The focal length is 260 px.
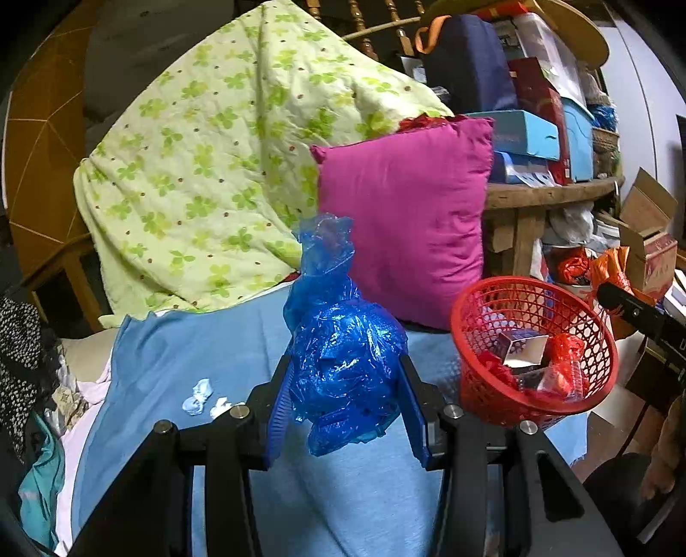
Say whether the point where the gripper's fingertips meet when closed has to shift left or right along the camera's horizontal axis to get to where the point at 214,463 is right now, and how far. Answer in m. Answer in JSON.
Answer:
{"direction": "left", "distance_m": 0.033}

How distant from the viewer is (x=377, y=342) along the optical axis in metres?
0.110

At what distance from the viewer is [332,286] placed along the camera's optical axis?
0.120m

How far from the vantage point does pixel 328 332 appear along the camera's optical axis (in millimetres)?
107

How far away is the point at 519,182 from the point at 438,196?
312mm

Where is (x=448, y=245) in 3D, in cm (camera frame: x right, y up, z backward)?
(15.9, 7.3, -36.7)

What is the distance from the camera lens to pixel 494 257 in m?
0.583

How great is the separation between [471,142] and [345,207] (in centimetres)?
25.4

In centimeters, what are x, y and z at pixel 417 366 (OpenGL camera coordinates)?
(12.4, -11.8, -40.9)

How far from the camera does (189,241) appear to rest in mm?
879

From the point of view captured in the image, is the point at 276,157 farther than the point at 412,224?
Yes

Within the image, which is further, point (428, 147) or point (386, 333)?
point (428, 147)

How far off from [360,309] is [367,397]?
0.040m

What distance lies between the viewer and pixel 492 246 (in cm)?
50.6

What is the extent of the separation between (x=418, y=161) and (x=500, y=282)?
0.222 metres

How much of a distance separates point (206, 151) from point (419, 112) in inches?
31.80

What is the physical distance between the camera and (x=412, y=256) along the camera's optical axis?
1.313 ft

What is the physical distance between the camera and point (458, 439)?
0.062 metres

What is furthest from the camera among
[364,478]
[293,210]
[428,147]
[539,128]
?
[293,210]

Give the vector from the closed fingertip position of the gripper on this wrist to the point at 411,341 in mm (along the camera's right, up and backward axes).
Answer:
(126, -52, -335)

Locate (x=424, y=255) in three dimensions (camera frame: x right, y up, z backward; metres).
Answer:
(0.126, 0.060, -0.388)

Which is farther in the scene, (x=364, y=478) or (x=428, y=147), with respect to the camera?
(x=428, y=147)

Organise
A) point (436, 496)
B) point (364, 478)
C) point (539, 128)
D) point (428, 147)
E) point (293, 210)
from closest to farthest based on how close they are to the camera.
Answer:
point (436, 496)
point (364, 478)
point (428, 147)
point (539, 128)
point (293, 210)

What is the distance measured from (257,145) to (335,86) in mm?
439

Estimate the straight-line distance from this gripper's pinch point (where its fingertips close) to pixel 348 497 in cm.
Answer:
22.8

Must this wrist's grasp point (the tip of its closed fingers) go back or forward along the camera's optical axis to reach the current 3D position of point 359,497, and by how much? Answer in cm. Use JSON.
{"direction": "forward", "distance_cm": 10.6}

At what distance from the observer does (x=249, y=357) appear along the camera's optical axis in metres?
0.510
